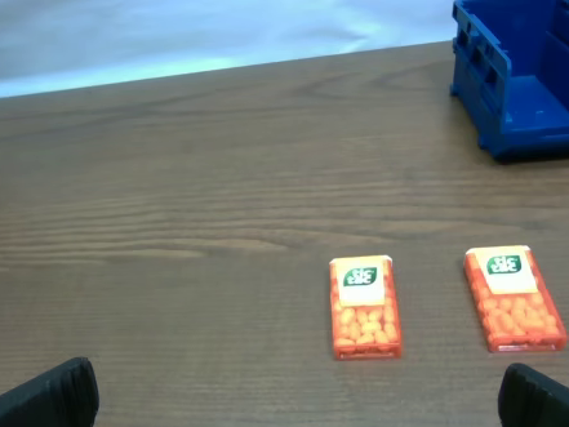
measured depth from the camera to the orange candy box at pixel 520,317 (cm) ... 22.0
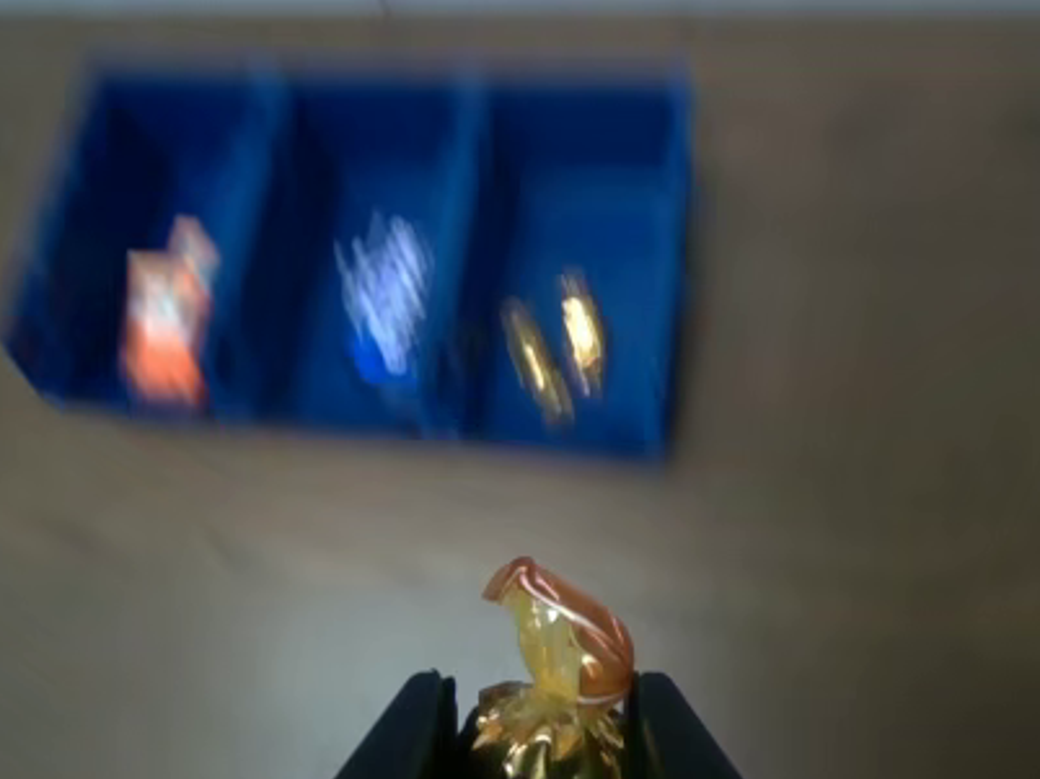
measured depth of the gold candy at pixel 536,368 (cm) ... 42.3
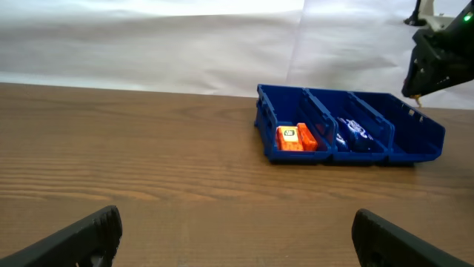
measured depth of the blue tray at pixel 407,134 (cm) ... 45.7
